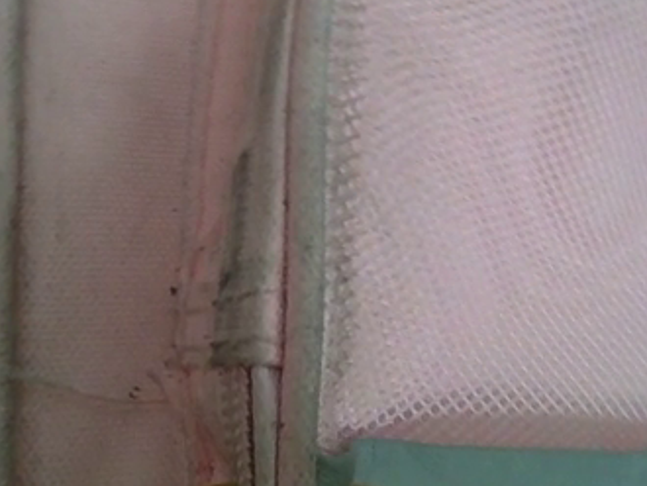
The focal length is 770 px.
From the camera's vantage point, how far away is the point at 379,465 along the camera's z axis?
0.09 metres

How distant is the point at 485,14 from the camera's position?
0.365 ft

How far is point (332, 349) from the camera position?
0.09 m

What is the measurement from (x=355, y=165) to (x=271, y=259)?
0.02 meters

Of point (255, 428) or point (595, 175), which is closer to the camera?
point (255, 428)

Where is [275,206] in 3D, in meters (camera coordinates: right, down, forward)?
(-0.006, -0.004, 0.087)

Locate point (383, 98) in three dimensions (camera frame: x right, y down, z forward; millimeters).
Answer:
(7, -18, 96)

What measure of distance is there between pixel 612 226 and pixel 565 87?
0.03 metres

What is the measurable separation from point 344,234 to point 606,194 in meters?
0.06

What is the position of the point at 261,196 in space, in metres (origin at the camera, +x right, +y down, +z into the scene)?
(-0.007, -0.005, 0.088)

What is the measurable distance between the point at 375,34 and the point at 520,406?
58 mm

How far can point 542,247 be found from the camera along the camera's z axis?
0.12 m

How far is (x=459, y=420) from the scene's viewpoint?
0.10 meters

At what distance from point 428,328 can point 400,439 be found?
15mm

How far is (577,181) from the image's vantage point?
12.7cm

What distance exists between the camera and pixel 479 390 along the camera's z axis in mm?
107

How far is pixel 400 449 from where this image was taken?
0.10 meters

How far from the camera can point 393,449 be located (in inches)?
3.75

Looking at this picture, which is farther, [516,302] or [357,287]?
[516,302]

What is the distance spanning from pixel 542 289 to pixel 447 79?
3.6cm
